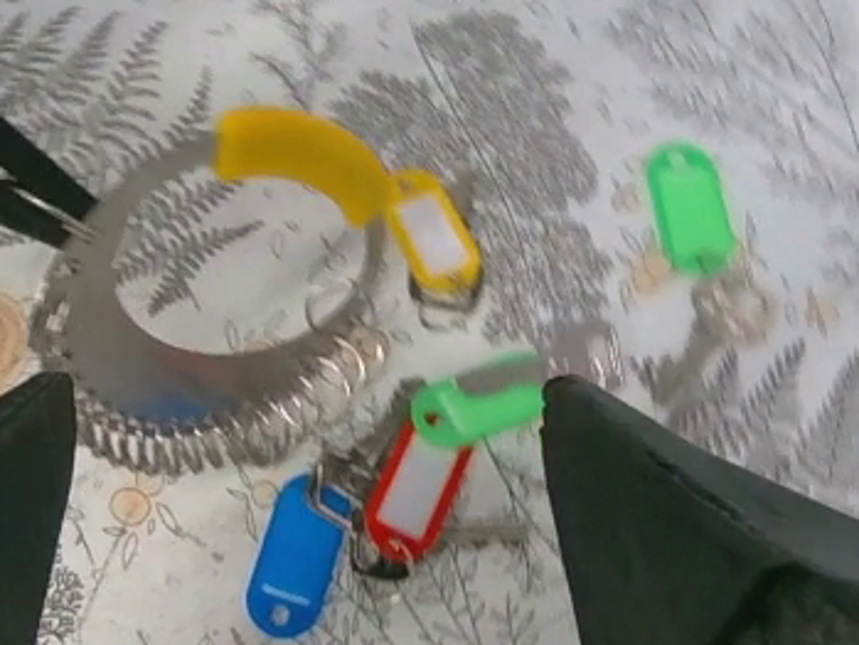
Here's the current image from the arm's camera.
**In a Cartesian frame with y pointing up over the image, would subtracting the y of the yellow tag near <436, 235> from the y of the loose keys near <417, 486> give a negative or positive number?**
Negative.

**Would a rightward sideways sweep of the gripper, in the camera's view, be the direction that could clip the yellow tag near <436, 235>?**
Yes.

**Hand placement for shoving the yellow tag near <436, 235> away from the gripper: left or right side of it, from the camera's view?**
Left.

